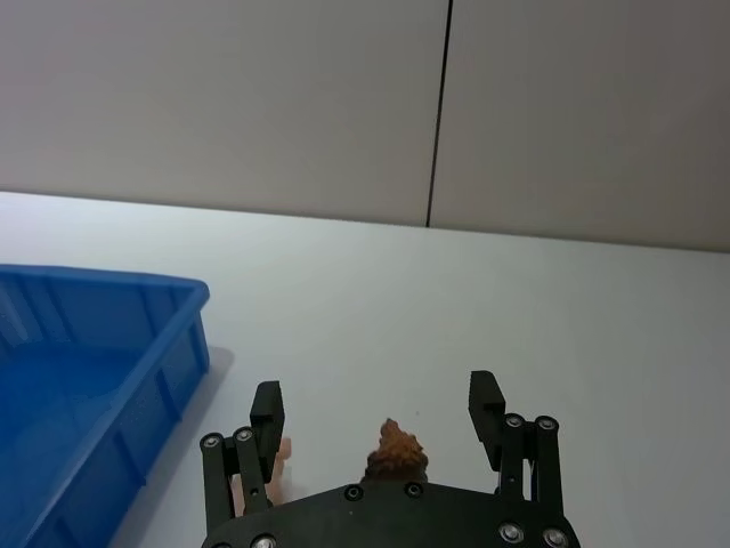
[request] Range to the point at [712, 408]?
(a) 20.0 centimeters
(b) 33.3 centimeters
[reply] b
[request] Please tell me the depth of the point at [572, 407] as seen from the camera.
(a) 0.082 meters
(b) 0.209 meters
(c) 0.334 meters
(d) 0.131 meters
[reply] c
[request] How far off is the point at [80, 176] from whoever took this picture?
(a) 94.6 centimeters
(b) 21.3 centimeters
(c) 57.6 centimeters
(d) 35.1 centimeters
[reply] c
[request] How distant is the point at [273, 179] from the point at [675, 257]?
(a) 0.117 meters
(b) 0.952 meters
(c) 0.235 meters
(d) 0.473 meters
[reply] d
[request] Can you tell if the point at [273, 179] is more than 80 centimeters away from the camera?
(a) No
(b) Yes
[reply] a
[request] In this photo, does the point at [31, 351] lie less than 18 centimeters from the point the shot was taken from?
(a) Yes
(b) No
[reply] b
